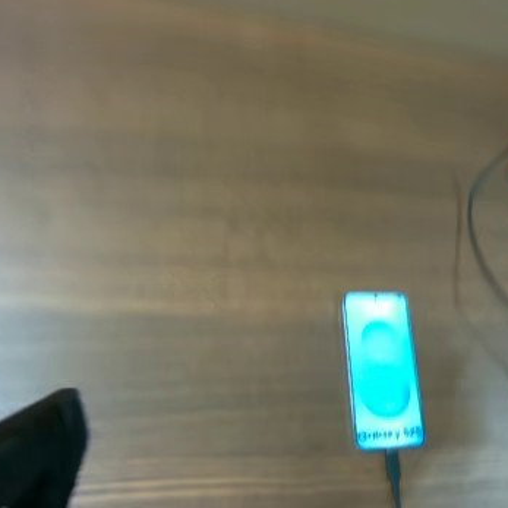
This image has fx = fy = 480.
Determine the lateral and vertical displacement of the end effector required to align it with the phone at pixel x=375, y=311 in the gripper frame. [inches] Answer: It's 2.4 inches right and 7.9 inches down.
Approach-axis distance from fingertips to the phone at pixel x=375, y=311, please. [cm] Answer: Approximately 33.3 centimeters.
